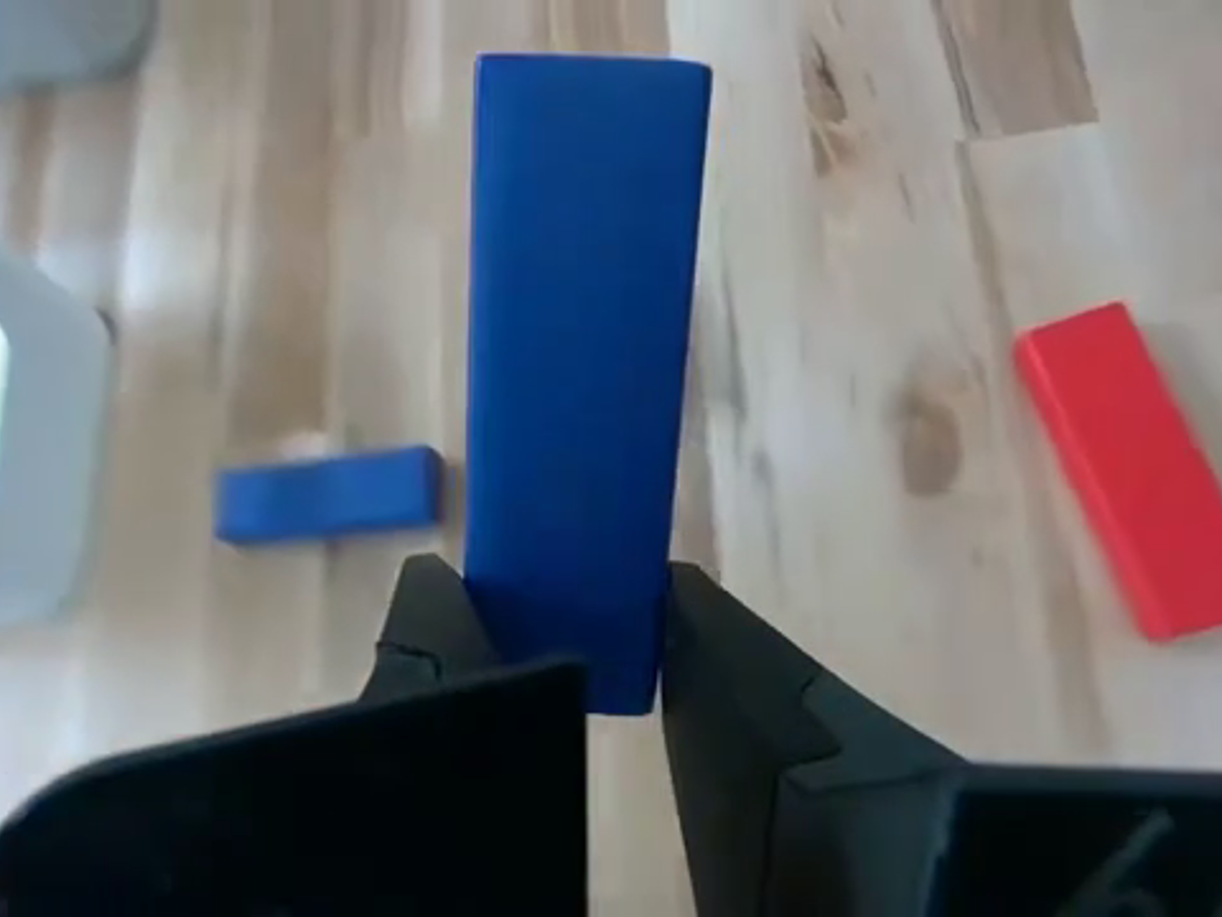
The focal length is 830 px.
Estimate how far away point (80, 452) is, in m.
0.295
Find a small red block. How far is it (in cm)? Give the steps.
Pixel: (1185, 564)
Opposite edges: (1069, 320), (1215, 626)
Span in the image = √((1215 - 1069)² + (626 - 320)²) = 339 px
Actual span ≈ 8.8 cm
Depth = focal length × actual span / span in the image = 830 × 8.8 / 339 = 21.5 cm
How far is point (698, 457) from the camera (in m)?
0.261
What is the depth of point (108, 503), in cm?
30.2
